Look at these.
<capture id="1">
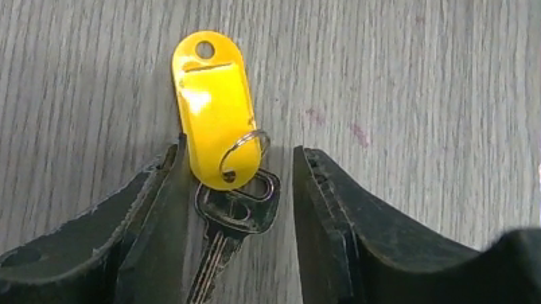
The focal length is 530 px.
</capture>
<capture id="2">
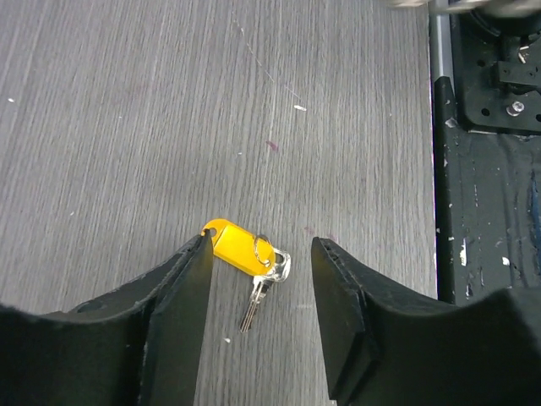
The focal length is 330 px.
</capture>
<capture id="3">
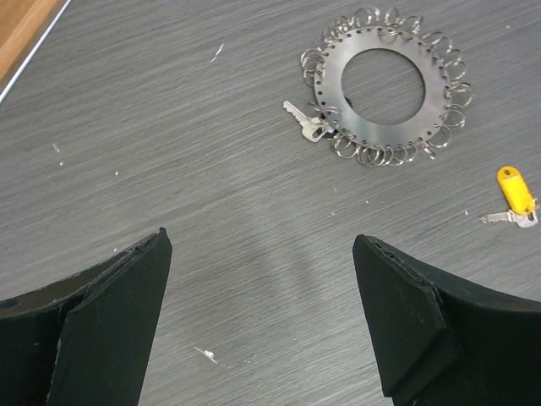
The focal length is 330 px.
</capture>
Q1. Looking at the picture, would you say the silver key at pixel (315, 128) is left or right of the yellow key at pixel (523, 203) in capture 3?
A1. left

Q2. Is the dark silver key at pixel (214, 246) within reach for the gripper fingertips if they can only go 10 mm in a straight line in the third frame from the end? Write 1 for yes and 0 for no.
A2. 0

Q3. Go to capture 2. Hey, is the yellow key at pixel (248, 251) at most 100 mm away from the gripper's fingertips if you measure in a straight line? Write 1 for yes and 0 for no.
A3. 1

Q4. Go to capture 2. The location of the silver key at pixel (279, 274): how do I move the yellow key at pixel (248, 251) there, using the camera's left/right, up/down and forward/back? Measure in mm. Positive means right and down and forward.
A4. [18, 14, 3]

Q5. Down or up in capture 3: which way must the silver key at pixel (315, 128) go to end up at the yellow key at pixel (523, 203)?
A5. down

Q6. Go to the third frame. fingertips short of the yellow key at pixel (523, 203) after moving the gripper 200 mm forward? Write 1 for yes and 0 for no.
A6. 0

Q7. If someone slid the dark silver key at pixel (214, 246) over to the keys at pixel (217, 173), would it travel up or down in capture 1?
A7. up

